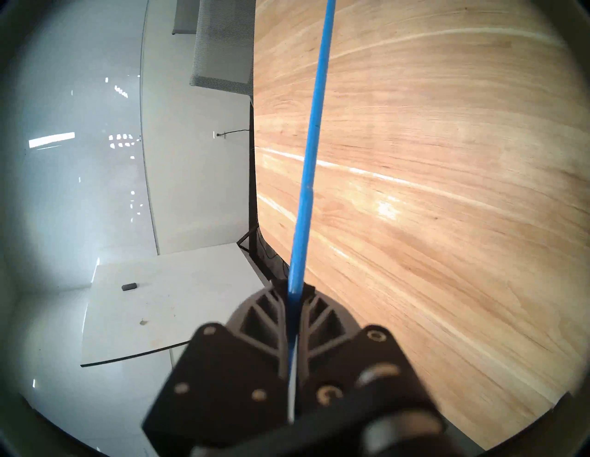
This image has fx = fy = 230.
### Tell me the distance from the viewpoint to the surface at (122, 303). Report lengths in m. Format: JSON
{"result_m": 1.599}

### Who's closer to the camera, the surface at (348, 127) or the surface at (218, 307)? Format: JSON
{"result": "surface at (348, 127)"}

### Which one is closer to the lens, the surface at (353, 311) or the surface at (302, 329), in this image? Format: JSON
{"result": "surface at (302, 329)"}

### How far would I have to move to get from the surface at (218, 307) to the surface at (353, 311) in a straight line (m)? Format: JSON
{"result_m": 1.554}

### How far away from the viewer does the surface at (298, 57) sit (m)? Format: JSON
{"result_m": 0.471}

